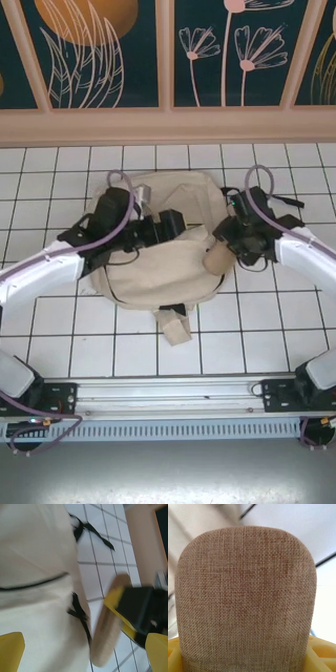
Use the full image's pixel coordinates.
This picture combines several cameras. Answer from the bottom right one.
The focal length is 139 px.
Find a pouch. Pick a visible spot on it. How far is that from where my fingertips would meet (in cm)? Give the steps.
Where the fingertips would meet: pixel (241, 640), depth ≈ 9.3 cm
Pouch: pixel (245, 595), depth ≈ 5.2 cm
Ahead = object depth − fingertip depth = 5.2 − 9.3 = -4.1 cm
Right of the fingertips ≈ 0.1 cm
Down from the fingertips ≈ -3.2 cm
Straight-line distance = √(ahead² + right² + down²) = √((-4.1)² + 0.1² + (-3.2)²) = 5.2 cm
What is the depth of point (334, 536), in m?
0.134
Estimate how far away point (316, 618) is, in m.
0.155
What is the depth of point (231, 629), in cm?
5.5
